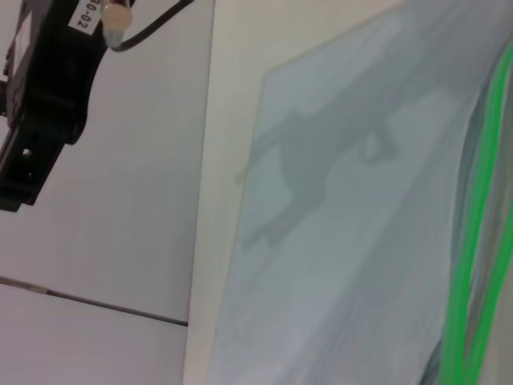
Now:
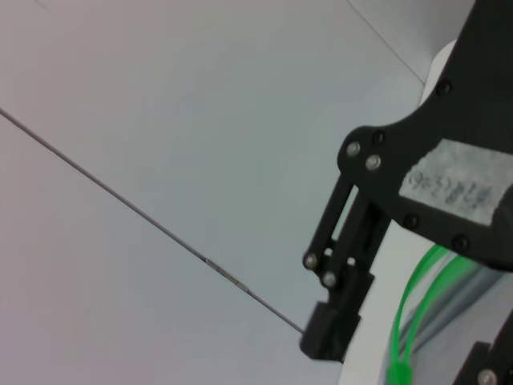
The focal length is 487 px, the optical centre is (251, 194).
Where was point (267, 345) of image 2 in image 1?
[97, 342]
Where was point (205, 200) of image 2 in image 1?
out of view
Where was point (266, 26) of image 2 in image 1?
out of view
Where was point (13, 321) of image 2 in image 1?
out of view
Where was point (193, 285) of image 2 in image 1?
out of view
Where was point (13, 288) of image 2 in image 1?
out of view
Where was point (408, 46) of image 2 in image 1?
out of view
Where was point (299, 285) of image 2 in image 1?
[121, 263]
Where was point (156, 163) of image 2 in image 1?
out of view
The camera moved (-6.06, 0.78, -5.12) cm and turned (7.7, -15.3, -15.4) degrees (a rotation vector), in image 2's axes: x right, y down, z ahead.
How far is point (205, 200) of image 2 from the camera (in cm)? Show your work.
Same point in image 1: out of view, so can't triangulate
Depth ≈ 40.8 cm
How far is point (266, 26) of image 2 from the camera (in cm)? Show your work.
Same point in image 1: out of view, so can't triangulate
Depth ≈ 48.7 cm
